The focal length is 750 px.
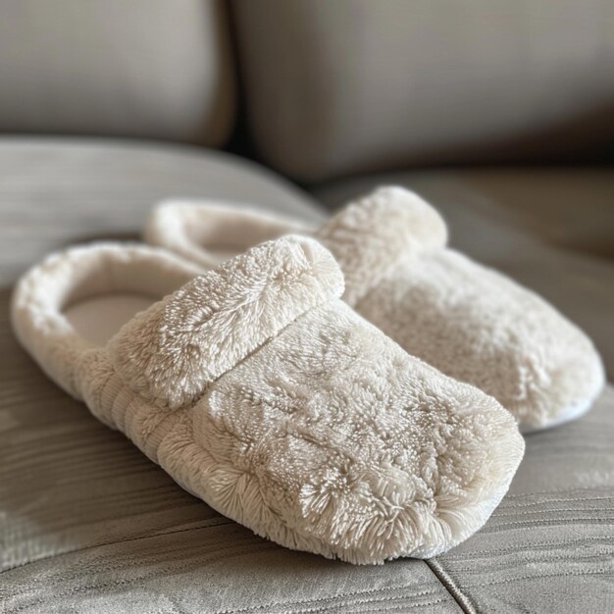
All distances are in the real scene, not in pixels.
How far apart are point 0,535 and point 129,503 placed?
0.08m

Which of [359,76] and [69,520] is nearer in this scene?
[69,520]

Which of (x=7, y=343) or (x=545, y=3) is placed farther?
(x=545, y=3)

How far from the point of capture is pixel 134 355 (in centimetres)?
46

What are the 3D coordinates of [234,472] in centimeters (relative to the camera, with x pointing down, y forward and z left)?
(9, 43, 4)

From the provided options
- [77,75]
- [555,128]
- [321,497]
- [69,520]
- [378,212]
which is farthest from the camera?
[555,128]

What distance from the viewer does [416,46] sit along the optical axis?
1081 millimetres

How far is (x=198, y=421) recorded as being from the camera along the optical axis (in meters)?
0.45

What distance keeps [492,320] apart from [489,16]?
2.31ft

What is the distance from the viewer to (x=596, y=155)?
124 centimetres

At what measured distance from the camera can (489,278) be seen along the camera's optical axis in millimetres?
624

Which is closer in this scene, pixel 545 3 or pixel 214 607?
pixel 214 607

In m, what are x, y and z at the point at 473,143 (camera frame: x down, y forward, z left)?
(-0.26, 1.17, -0.26)

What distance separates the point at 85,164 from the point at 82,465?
1.75ft

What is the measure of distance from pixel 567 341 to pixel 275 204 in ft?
1.61

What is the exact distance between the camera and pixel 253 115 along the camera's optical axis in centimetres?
113

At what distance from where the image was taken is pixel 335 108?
1.08 m

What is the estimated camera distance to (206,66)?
108 cm

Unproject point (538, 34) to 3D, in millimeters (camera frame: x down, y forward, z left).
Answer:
(-409, 1121, -349)

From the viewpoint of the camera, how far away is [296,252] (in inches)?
19.1

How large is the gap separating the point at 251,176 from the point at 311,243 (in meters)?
0.57

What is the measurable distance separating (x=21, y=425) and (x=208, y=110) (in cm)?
67

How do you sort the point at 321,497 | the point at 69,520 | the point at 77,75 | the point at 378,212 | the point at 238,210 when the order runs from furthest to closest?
1. the point at 77,75
2. the point at 238,210
3. the point at 378,212
4. the point at 69,520
5. the point at 321,497
